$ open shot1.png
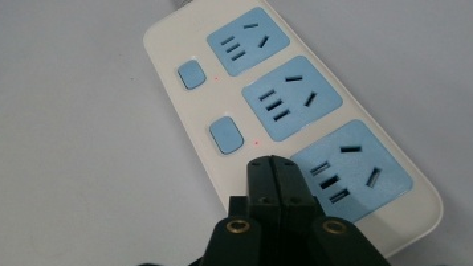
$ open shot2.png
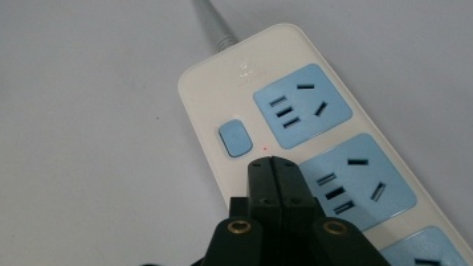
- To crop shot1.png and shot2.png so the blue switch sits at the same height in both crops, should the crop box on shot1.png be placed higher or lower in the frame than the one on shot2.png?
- Higher
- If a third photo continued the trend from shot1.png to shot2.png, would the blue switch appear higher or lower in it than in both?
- Lower
